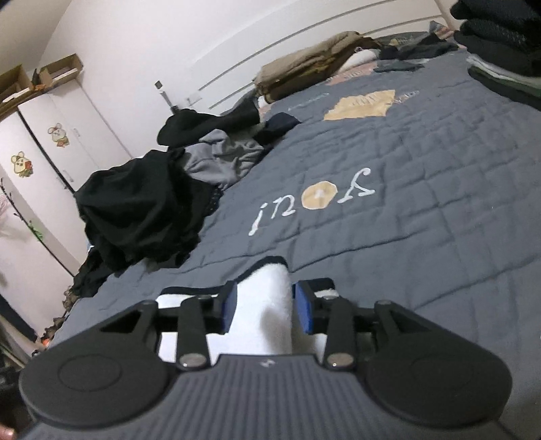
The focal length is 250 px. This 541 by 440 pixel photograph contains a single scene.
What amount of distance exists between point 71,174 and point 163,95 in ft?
3.366

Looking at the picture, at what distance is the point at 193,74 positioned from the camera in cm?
148.8

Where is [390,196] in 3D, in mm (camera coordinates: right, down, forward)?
(152, -37, 283)

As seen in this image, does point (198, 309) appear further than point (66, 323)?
No

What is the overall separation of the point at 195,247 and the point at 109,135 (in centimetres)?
231.2

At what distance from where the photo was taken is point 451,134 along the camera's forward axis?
290 millimetres

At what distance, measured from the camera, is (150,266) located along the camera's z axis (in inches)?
19.24

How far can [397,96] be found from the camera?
20.05 inches

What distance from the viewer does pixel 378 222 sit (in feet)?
0.873

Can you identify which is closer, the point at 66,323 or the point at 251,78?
the point at 66,323

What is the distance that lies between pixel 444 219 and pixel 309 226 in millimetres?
172

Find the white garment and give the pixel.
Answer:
(267, 288)

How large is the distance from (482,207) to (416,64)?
0.744m

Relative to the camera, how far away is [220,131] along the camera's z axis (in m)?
0.604

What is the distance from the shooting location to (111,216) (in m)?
0.441

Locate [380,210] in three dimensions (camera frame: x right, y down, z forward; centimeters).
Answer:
(13.5, -1.9, 27.7)

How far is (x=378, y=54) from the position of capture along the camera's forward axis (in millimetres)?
913

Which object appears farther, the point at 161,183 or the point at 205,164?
the point at 205,164
